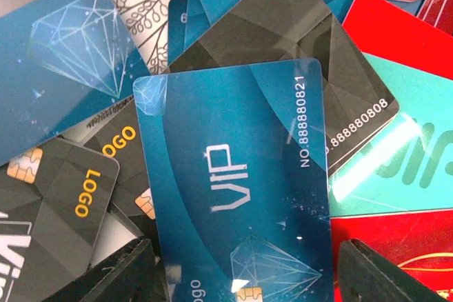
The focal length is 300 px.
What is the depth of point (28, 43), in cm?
8.6
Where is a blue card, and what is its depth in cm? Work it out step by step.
Position in the image: (235, 152)
Endpoints: (153, 194), (326, 185)
Span in the image = √((326 − 153)² + (194 − 185)²) = 173 px
Actual span ≈ 5.3 cm
Depth = focal length × actual span ÷ span in the image = 300 × 5.3 ÷ 173 = 9.2 cm
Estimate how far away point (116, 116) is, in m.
0.088
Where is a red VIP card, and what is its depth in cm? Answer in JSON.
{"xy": [389, 34], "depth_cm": 8.6}
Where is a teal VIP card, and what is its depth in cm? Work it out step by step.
Position in the image: (428, 166)
Endpoints: (410, 209), (447, 80)
Span in the image = √((447 − 410)² + (209 − 80)²) = 134 px
Actual span ≈ 4.2 cm
Depth = focal length × actual span ÷ span in the image = 300 × 4.2 ÷ 134 = 9.4 cm
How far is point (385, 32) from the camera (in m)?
0.086
